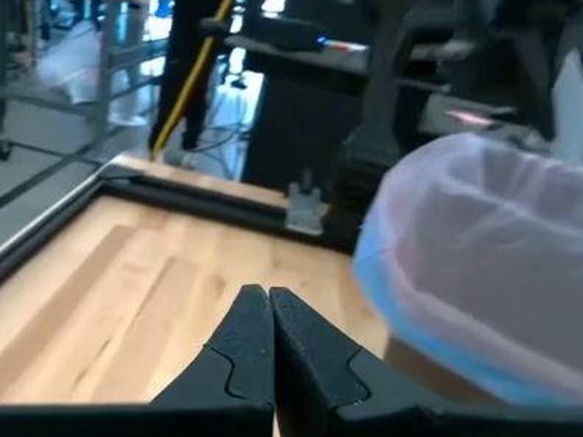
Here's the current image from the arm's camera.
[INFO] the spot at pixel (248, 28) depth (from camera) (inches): 41.1
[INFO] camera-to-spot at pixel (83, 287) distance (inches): 19.4
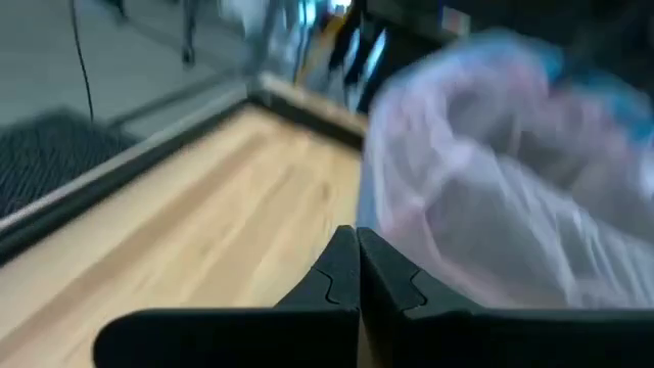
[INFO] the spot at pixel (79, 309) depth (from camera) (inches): 10.7
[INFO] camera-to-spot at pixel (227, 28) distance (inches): 102.8
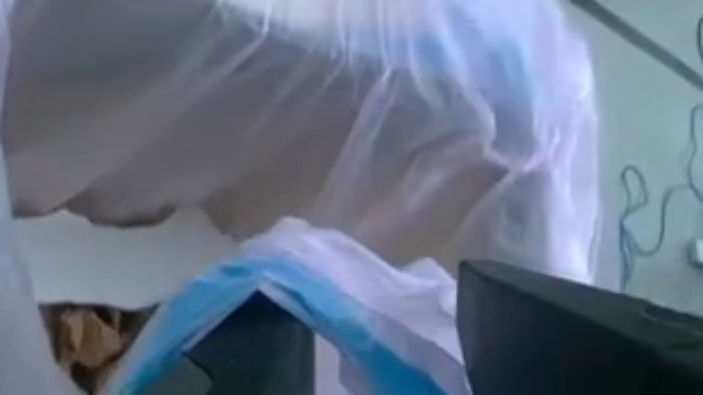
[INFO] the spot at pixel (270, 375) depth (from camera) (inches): 2.9
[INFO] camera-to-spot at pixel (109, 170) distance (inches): 9.8
